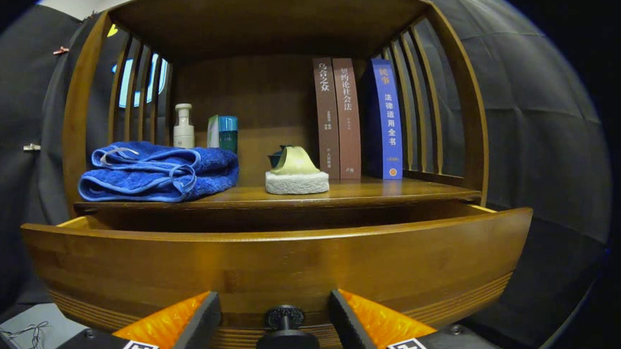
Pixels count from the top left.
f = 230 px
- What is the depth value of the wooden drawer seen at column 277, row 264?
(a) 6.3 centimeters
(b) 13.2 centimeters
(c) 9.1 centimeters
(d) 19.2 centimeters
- (b) 13.2 centimeters
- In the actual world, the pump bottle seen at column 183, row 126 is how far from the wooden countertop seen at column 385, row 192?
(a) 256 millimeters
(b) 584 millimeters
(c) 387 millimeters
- (c) 387 millimeters
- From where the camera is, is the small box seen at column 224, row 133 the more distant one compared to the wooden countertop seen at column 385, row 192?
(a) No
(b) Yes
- (b) Yes
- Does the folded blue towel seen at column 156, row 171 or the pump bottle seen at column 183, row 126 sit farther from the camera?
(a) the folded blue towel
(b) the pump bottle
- (b) the pump bottle
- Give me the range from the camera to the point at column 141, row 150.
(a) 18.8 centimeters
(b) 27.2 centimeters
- (b) 27.2 centimeters
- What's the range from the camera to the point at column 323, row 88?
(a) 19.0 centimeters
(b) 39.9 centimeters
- (b) 39.9 centimeters
